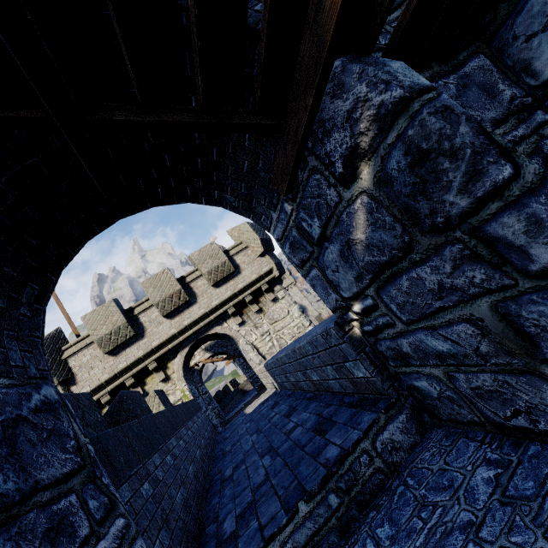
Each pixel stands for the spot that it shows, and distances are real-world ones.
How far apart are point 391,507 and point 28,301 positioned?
3.86 meters

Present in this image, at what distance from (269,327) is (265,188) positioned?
35.3ft

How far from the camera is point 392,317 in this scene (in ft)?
8.27

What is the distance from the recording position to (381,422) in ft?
9.47

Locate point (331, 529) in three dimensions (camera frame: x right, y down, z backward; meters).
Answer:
(0.52, 2.31, -2.48)

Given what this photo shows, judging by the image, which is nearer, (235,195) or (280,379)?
(235,195)

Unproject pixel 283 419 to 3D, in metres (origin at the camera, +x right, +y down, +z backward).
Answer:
(0.20, 2.99, -5.62)

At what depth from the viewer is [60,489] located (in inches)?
74.6

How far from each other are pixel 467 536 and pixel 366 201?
2.32 meters

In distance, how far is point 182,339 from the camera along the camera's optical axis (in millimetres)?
11977

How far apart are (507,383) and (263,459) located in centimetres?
376

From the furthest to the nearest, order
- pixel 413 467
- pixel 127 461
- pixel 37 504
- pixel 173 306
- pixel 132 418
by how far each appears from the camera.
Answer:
1. pixel 173 306
2. pixel 132 418
3. pixel 127 461
4. pixel 413 467
5. pixel 37 504

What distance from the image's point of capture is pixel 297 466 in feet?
10.6

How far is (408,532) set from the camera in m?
2.09

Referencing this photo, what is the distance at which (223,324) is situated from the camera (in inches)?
508

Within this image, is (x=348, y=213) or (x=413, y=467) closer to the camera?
(x=348, y=213)

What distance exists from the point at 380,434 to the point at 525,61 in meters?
3.44

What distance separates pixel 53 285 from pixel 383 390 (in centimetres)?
382

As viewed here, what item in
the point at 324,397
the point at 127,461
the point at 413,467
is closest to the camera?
the point at 413,467

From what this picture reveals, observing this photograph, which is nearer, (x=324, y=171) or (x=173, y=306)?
(x=324, y=171)

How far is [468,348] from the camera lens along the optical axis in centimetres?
201

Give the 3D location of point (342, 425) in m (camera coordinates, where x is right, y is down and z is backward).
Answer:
(0.84, 1.85, -3.35)

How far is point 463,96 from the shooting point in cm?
203
